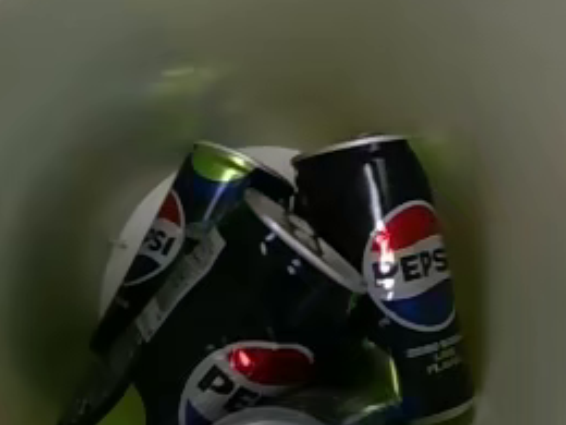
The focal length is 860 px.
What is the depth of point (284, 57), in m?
0.308
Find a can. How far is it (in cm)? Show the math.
Position in the image: (379, 205)
Endpoints: (337, 145), (474, 400)
Apparent span = √((474 - 337)² + (400 - 145)²) = 289 px
Actual span ≈ 10.4 cm
Depth = focal length × actual span / apparent span = 860 × 10.4 / 289 = 30.9 cm
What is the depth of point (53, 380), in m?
0.293
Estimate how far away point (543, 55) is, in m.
0.242
